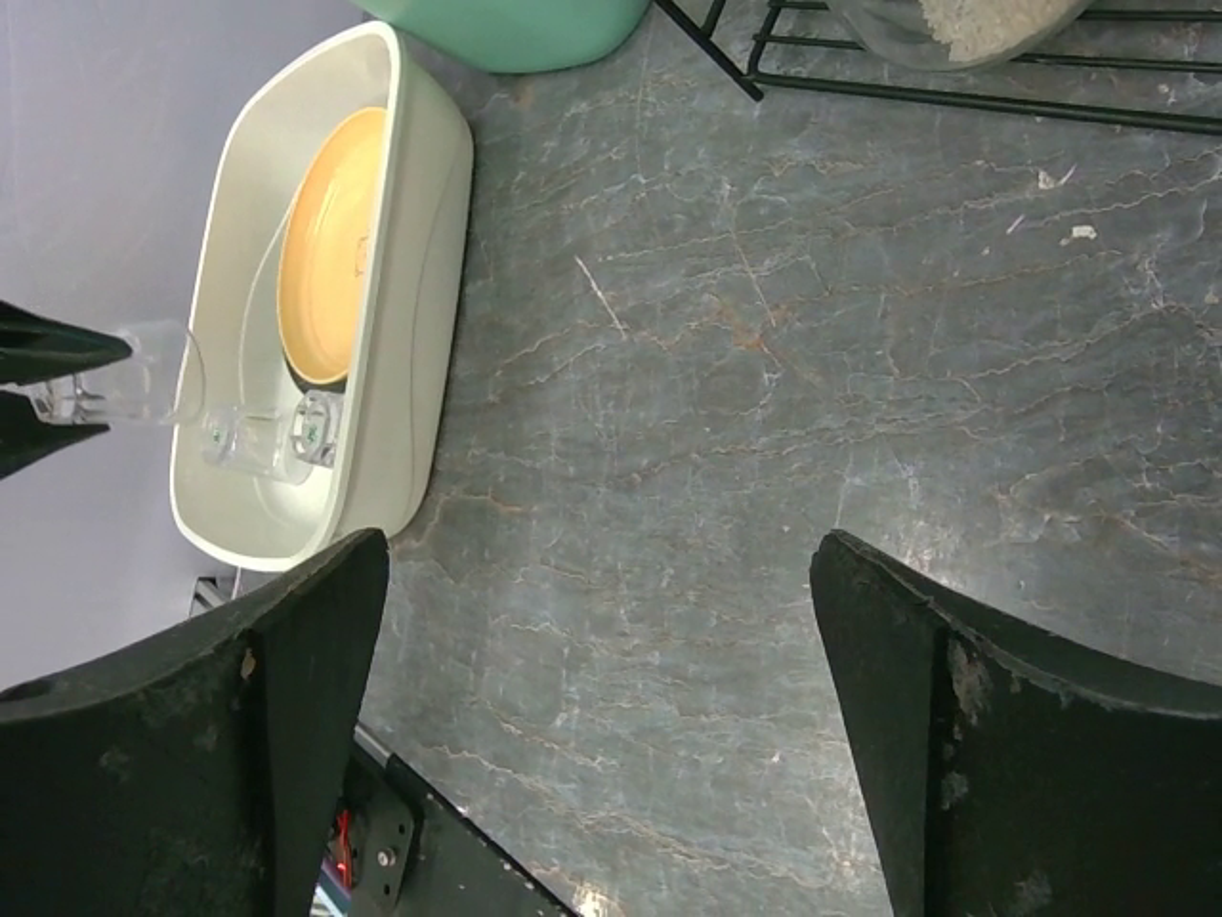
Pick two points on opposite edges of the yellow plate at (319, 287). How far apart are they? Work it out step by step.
Physical size ~ 19.6 cm
Edges: (307, 382), (343, 120)
Size in the image = sqrt((343 - 307)**2 + (382 - 120)**2) = 264 px
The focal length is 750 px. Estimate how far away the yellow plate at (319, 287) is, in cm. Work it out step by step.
Distance = focal length * physical size / size in the image = 750 * 19.6 / 264 = 55.7 cm
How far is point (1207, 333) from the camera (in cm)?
23.6
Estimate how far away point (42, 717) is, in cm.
6.5
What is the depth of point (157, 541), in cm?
70.1
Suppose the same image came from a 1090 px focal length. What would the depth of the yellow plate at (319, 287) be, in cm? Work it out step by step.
Distance = focal length * physical size / size in the image = 1090 * 19.6 / 264 = 80.9 cm
